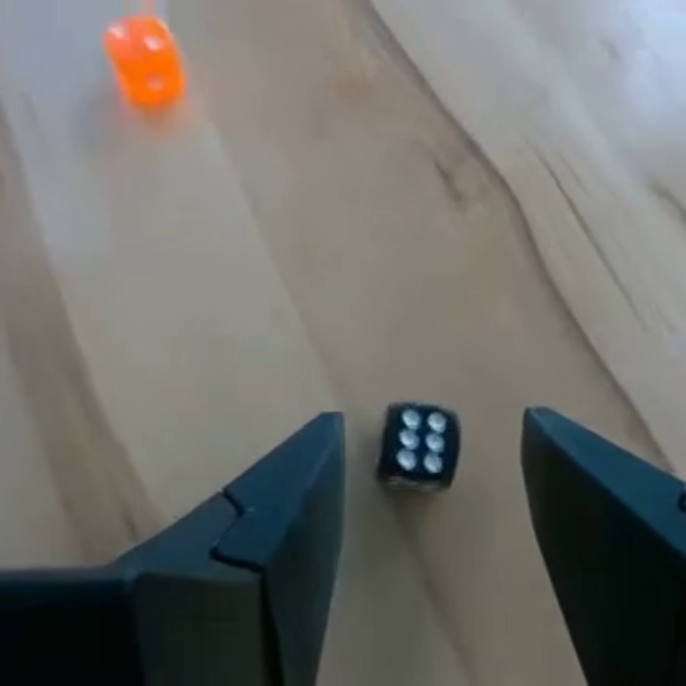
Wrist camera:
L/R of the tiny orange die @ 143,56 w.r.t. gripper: left
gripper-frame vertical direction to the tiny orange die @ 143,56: up
